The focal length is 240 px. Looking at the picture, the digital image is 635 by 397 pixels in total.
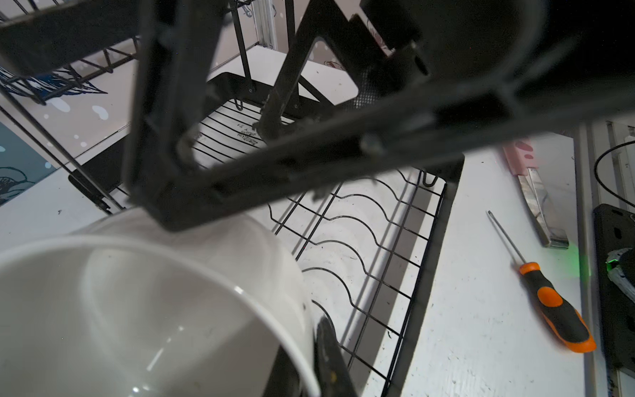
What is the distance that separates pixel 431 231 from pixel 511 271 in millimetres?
101

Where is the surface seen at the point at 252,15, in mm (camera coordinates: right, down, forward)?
(-176, -461, 625)

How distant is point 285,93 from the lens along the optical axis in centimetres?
13.2

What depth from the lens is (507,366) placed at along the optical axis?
0.789 ft

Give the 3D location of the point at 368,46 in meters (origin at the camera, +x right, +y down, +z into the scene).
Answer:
(0.026, -0.075, 0.125)

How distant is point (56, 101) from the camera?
0.38m

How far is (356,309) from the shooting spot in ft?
0.87

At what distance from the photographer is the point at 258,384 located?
110 mm

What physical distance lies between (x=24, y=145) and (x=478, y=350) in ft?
2.21

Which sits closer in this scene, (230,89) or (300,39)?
(300,39)

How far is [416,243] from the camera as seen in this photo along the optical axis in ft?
1.00

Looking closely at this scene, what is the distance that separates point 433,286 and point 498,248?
10.1cm

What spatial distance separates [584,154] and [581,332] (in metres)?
0.30

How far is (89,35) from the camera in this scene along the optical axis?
0.10 m

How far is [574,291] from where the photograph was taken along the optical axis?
0.28 meters

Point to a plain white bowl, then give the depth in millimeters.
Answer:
(114,315), 105 millimeters

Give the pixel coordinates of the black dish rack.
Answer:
[444, 219]

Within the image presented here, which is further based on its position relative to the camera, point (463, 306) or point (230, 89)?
point (230, 89)

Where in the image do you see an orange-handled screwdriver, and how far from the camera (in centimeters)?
(554, 315), 25.0 centimeters

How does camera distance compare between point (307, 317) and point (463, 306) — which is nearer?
point (307, 317)
